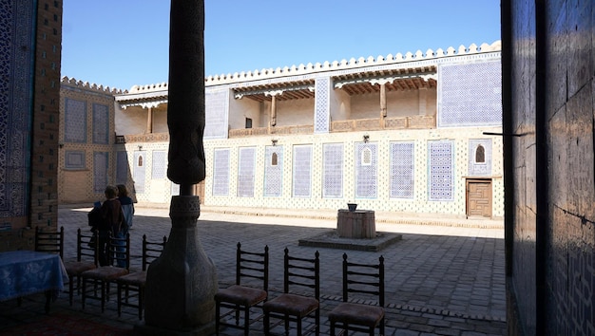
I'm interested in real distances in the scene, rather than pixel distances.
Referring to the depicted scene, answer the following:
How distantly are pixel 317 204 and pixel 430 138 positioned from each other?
5.22m

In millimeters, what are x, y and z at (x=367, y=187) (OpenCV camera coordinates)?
(2789, 778, 15609)

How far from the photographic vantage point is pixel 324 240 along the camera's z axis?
8711 millimetres

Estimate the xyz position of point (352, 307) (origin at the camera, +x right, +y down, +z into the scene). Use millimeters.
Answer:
(418, 1064, 2988)

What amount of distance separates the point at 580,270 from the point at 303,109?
20.0 meters

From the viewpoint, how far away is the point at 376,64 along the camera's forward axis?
1580cm

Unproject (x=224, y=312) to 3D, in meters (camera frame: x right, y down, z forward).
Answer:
(-0.75, 1.50, 4.04)

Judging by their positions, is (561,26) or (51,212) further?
(51,212)

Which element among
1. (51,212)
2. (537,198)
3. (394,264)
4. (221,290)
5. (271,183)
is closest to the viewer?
(537,198)

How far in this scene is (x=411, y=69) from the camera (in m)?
15.4

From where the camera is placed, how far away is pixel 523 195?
2279 mm

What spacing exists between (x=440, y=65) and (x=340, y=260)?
1072cm

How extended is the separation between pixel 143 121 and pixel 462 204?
18.6 metres

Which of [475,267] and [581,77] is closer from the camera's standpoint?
[581,77]

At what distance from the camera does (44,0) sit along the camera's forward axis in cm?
540

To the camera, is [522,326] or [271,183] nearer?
[522,326]

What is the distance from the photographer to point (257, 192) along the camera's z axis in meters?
18.0

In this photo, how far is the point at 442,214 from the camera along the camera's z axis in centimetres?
1430

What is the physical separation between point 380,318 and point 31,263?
3254mm

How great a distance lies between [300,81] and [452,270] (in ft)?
42.1

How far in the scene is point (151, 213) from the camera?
17.1 metres

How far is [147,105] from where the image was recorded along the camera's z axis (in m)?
21.4

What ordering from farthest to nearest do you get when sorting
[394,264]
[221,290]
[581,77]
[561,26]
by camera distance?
[394,264] → [221,290] → [561,26] → [581,77]
